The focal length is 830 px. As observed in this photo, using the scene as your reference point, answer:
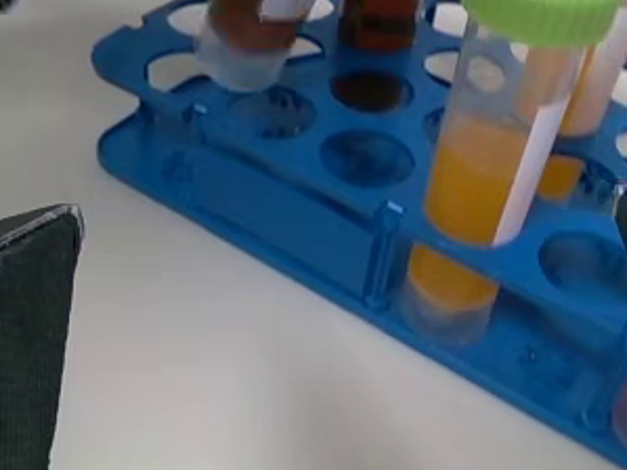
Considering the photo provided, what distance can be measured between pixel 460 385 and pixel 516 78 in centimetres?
9.7

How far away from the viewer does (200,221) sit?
281 millimetres

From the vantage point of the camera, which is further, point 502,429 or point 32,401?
point 502,429

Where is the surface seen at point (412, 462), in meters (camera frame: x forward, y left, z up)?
(0.228, -0.027, -0.062)

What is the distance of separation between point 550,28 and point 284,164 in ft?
0.297

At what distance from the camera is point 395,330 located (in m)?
0.252

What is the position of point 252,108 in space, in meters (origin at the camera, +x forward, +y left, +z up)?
(0.267, 0.019, 0.041)

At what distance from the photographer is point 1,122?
31.2 cm

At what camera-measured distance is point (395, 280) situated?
0.809 ft

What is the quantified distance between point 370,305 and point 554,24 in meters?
0.105

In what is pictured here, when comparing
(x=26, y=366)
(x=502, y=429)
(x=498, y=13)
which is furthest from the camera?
(x=502, y=429)

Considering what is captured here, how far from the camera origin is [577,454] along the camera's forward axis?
0.235 metres

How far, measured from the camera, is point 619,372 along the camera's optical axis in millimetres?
212

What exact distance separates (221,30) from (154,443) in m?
0.121

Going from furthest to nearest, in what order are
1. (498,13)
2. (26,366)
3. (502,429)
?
(502,429) → (498,13) → (26,366)

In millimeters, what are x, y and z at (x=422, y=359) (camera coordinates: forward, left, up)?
(253, -33, -37)

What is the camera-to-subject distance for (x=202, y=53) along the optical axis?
26.2 centimetres

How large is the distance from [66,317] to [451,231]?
0.146 metres

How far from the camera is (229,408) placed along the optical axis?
0.769ft

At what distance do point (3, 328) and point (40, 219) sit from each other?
0.019 m

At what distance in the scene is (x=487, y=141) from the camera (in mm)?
207

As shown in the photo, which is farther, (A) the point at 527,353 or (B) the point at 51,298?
(A) the point at 527,353

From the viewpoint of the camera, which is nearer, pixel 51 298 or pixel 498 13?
pixel 51 298
